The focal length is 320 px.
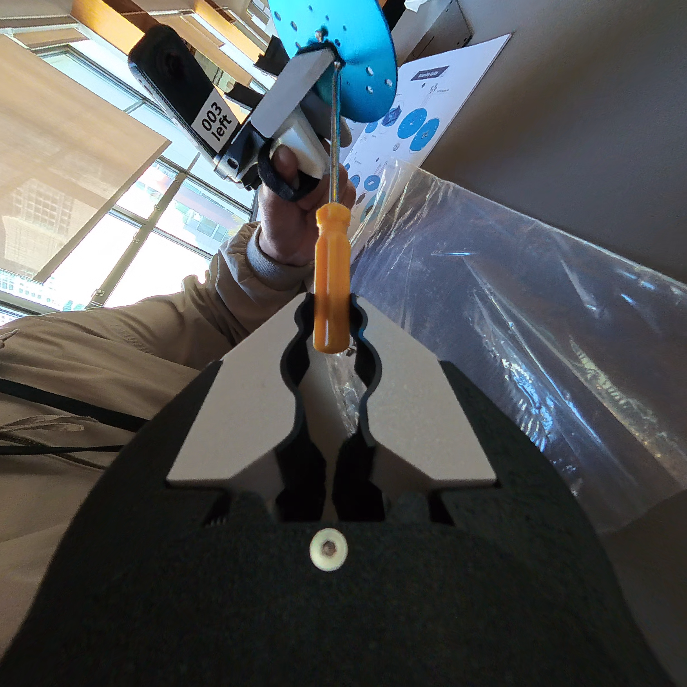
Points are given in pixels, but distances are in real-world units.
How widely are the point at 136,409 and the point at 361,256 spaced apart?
11.21 inches

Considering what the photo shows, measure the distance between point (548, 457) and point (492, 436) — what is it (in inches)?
2.89

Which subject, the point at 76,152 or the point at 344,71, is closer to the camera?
the point at 344,71

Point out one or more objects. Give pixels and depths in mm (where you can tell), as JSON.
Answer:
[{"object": "printed instruction sheet", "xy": [426, 118], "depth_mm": 305}, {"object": "clear plastic bag", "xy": [528, 322]}, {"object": "screwdriver", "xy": [330, 281], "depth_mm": 139}, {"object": "small screw", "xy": [338, 63], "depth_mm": 154}]

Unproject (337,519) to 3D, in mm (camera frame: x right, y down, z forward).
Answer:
(-5, 112, 206)

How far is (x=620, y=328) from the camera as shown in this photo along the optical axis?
123mm

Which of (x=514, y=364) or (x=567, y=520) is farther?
(x=514, y=364)

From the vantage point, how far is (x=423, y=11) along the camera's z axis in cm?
42.5

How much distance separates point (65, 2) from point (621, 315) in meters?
5.73

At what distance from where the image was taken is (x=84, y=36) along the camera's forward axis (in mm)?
3221

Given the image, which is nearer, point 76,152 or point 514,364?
point 514,364

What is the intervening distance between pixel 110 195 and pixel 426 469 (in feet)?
10.37

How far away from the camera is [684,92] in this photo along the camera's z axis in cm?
13.3

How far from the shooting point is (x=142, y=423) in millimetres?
311

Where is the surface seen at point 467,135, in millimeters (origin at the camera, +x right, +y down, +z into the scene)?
(96, -164, 244)

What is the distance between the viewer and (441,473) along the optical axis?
0.07m

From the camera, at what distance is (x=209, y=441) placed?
0.07m

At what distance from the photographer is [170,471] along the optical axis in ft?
0.21
